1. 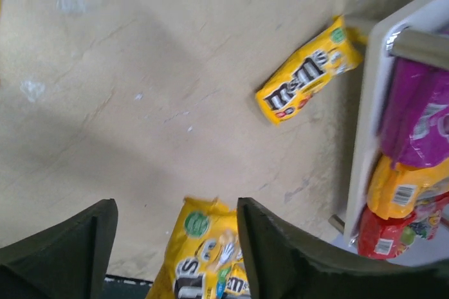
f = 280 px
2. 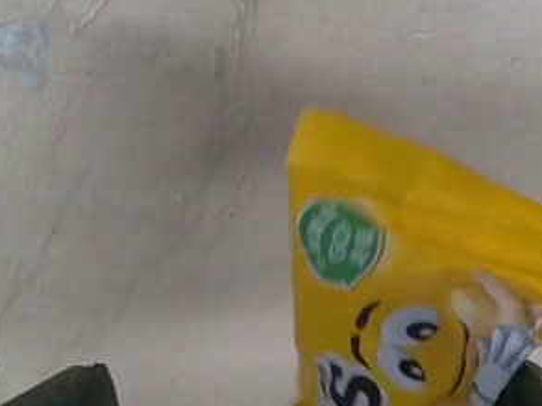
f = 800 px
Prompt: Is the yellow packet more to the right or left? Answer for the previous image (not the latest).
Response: Right.

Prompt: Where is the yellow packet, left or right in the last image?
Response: Right.

